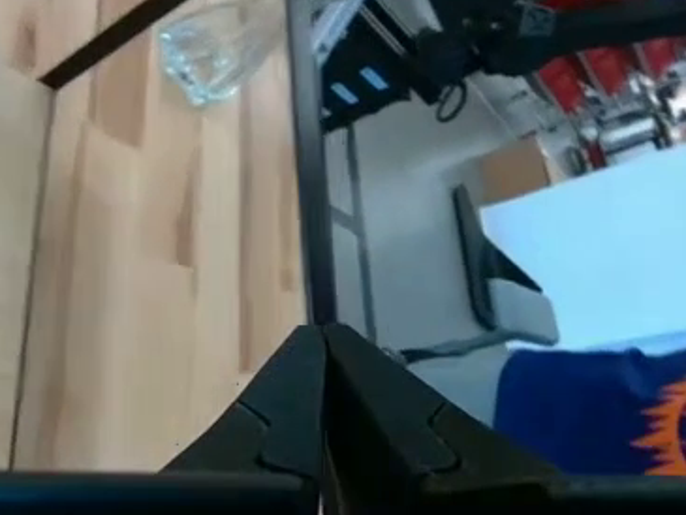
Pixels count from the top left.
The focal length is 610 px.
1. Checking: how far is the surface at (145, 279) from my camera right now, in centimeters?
It's about 33.6 centimeters away.
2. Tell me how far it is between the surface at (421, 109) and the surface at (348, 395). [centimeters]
About 381.8 centimeters apart.
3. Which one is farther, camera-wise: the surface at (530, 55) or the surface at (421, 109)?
The surface at (421, 109) is farther.
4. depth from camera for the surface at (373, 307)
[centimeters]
It's roughly 248.3 centimeters from the lens.
